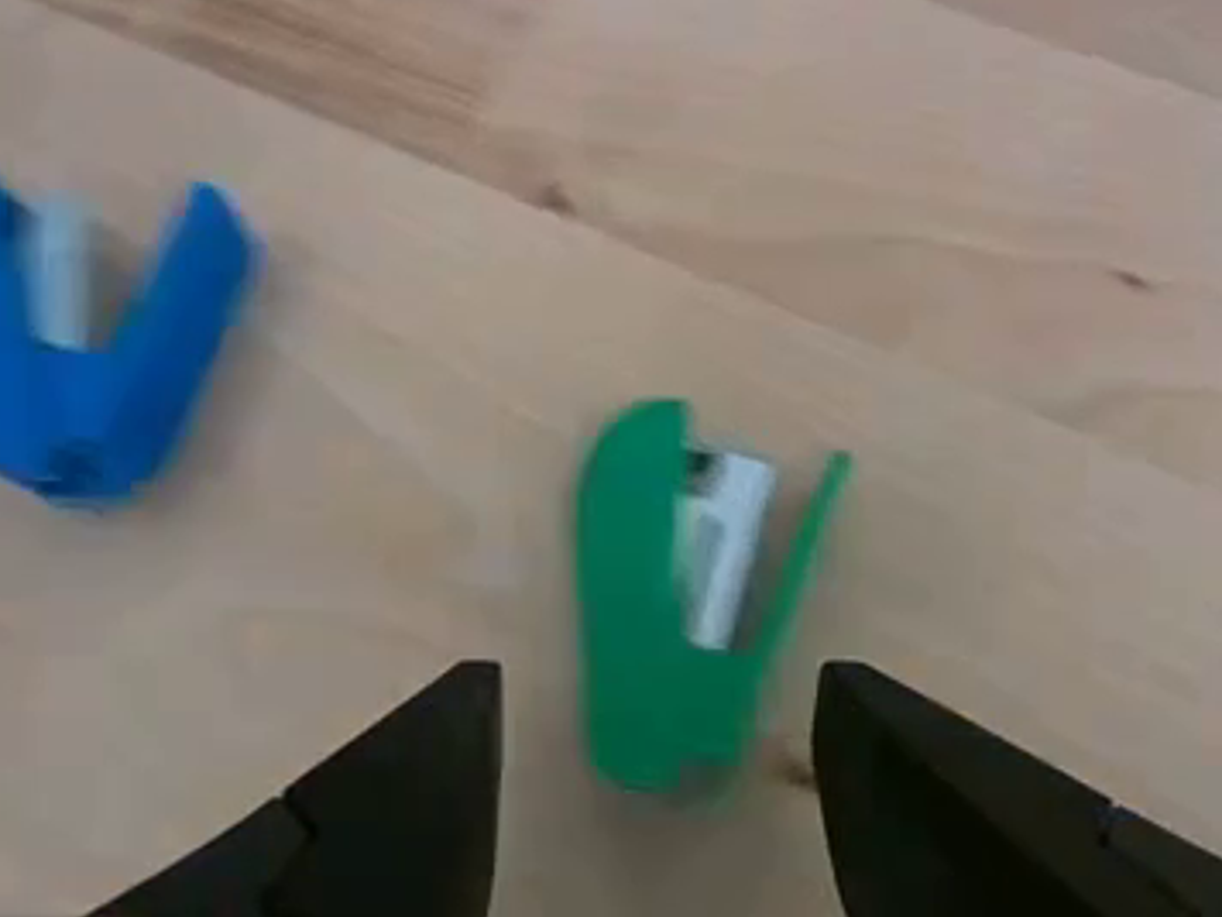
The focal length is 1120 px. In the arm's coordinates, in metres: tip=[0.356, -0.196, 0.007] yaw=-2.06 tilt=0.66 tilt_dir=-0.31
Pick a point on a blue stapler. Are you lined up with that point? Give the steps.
Blue stapler: at (66, 406)
Where the gripper would land if it went straight down: (656, 713)
Offset right in the image ≈ -0.064 m
Offset up in the image ≈ 0.034 m
Image right, in the arm's axes = (cos(yaw), sin(yaw)) = (cos(-2.06), sin(-2.06)) = (-0.470, -0.883)
Image up, in the arm's axes = (-sin(yaw), cos(yaw)) = (0.883, -0.470)
Move = offset right * image right + offset up * image up = -0.064 * (-0.470, -0.883) + 0.034 * (0.883, -0.470) = (0.060, 0.041) m
Goal = tip + move = (0.356, -0.196) + (0.060, 0.041) = (0.416, -0.155) m
Length of the move = sqrt(0.060^2 + 0.041^2) = 0.073 m
Lined up (within 0.02 m)? 0.073 >= 0.02, so no
